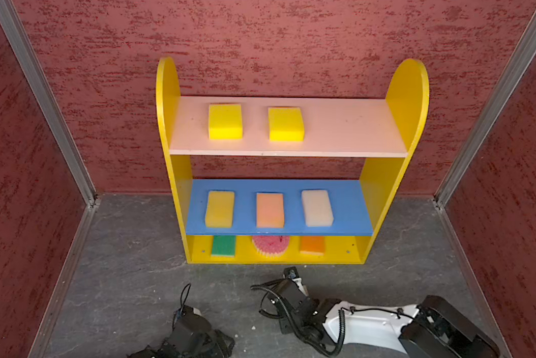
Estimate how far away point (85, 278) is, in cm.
103.7
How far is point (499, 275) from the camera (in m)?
1.006
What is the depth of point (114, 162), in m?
1.175
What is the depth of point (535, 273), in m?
0.870
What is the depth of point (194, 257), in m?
1.064
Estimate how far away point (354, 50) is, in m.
0.891
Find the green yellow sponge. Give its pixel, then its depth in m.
(223, 245), 1.071 m
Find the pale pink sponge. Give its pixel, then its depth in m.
(318, 207), 0.991 m
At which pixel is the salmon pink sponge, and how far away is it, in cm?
(270, 206), 98.3 cm
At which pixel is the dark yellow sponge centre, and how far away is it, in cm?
(219, 211), 98.0 cm
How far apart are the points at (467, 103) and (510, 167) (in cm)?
20.8
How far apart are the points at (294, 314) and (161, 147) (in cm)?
42.9
